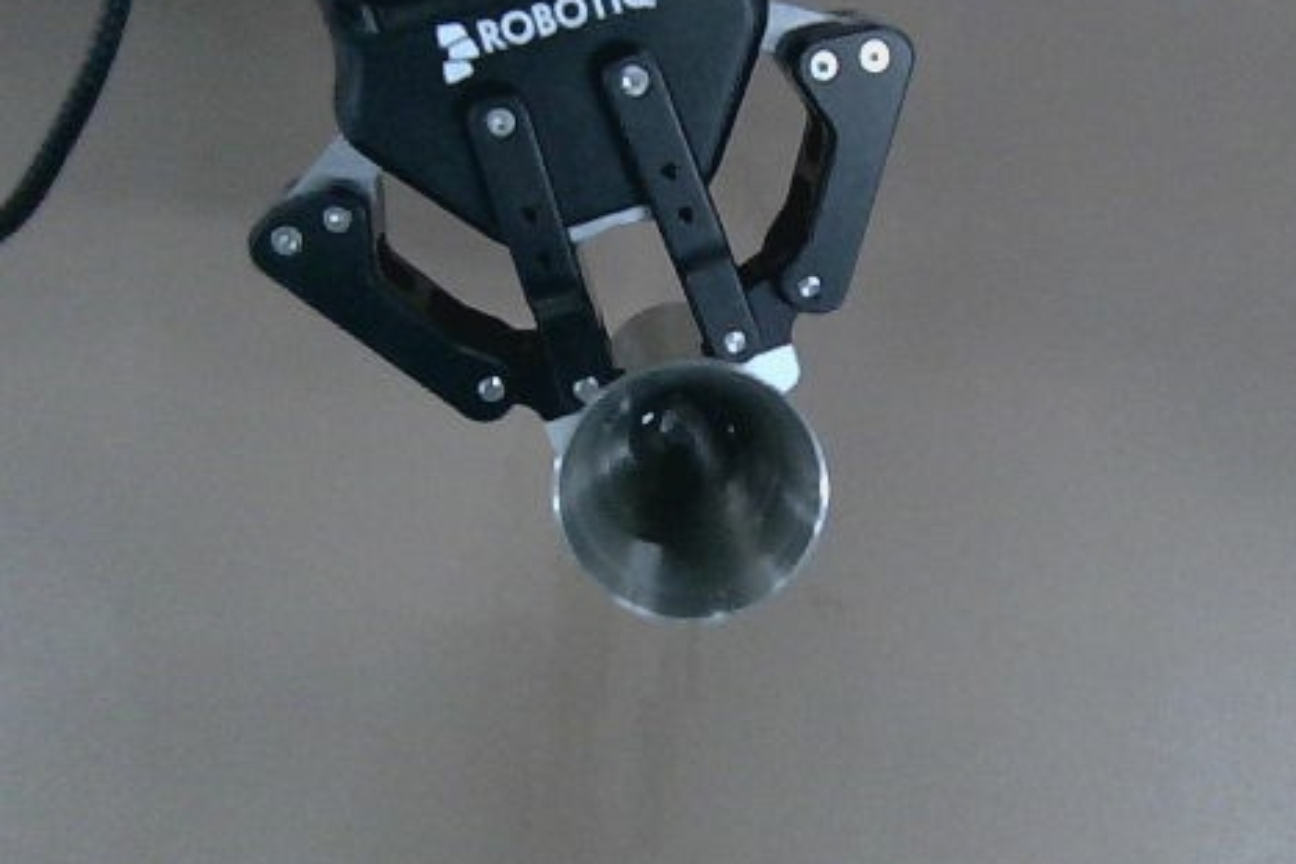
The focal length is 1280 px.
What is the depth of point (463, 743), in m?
0.417
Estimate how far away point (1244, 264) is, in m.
0.434
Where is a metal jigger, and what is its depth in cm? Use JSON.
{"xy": [690, 477], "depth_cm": 24.9}
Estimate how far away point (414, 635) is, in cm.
41.6
